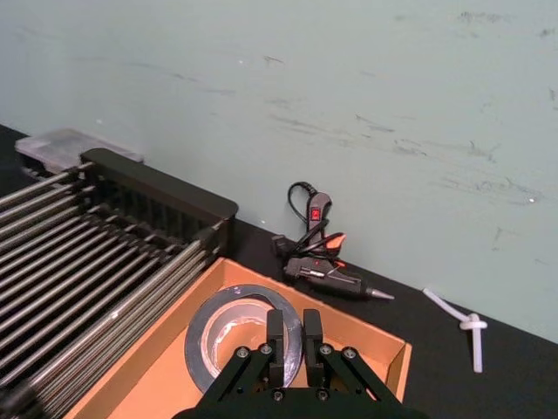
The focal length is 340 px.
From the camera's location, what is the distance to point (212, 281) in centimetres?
35.0

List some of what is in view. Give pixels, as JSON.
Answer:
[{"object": "silver tape", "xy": [228, 328]}]

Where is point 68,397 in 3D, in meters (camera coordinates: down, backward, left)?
(0.123, -0.229, 0.143)

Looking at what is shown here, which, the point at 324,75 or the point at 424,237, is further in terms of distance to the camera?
the point at 424,237

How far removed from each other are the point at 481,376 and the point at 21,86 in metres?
0.775

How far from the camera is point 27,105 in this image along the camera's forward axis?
0.593m

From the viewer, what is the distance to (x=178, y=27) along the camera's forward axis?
1.258ft

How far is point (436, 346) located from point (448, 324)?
39 millimetres

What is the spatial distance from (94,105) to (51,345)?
1.195ft

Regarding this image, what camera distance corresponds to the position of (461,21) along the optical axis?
0.267 meters

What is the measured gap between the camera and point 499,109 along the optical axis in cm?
28.4

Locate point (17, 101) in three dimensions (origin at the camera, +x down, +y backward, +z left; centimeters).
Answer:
(-19.9, -60.0, 46.4)

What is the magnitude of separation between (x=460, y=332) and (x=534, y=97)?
240 millimetres

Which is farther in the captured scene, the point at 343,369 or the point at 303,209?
the point at 303,209

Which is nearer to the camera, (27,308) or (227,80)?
(27,308)

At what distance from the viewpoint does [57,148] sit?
49.0cm

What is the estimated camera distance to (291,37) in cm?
33.2

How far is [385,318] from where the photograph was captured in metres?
0.372
